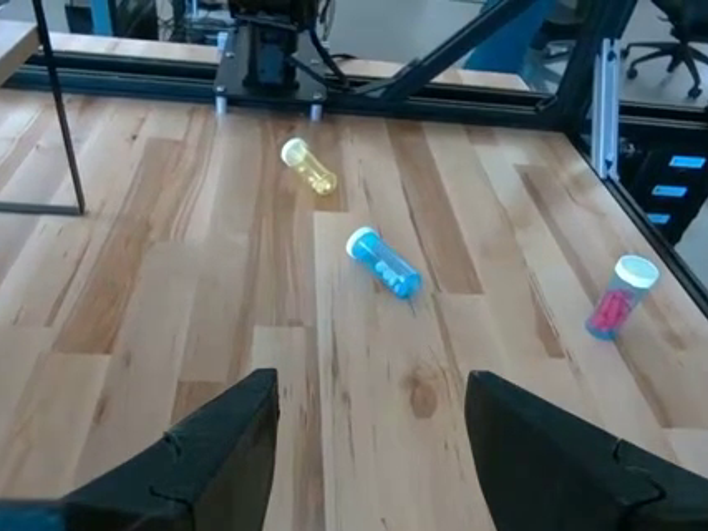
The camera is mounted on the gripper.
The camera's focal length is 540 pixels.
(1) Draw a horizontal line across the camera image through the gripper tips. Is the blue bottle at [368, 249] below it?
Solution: No.
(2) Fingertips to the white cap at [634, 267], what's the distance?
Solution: Approximately 32.7 cm.
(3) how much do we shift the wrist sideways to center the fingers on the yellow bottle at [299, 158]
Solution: My estimate is 4.4 cm left.
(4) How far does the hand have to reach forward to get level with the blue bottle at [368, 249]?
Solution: 31.3 cm along the approach axis.
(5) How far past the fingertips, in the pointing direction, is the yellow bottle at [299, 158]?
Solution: Around 43.3 cm forward.
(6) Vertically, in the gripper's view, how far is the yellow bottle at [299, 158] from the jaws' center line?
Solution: Looks like 1.0 cm up.
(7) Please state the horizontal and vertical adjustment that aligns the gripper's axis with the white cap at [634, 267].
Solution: Move 19.6 cm right and 4.7 cm down.
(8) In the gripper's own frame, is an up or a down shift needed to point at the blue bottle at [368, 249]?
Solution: Move down.
